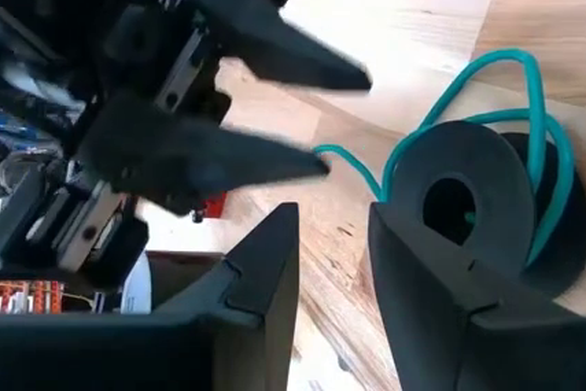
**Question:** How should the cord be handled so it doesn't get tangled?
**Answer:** Keep its loops in order around the spool and avoid pulling on the loose end.

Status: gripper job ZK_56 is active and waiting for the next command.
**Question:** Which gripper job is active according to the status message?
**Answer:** The active gripper job is ZK_56.

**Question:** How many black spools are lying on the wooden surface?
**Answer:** One spool

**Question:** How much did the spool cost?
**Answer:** The photo doesn't show what the spool cost, so I can't tell.

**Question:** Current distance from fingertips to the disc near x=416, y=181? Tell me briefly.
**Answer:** About 0.078m from the disc near x=416, y=181.

